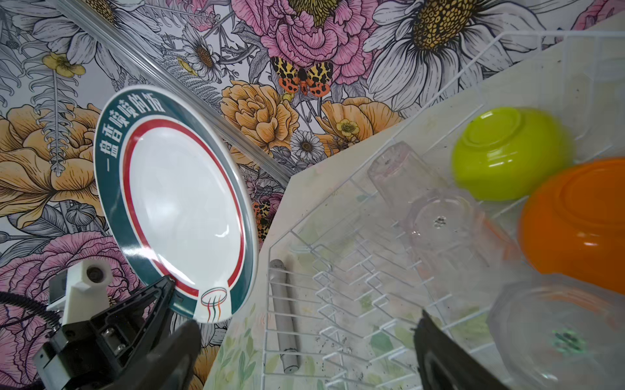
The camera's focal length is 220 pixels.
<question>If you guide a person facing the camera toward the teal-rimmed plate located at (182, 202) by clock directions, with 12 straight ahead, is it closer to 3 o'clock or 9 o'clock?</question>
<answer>3 o'clock</answer>
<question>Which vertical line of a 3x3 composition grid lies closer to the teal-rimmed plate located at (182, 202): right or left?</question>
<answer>left</answer>
